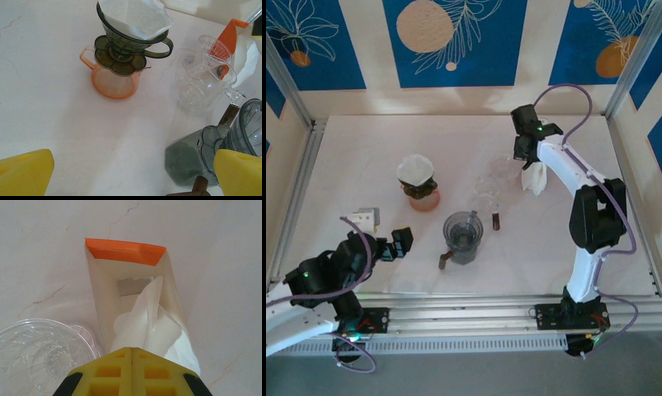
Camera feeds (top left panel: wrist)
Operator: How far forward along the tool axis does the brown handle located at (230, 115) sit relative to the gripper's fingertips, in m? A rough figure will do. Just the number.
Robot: 0.21
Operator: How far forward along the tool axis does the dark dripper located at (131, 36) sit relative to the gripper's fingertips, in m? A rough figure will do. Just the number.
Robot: 0.15
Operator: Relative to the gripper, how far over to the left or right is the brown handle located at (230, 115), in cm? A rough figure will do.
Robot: 20 right
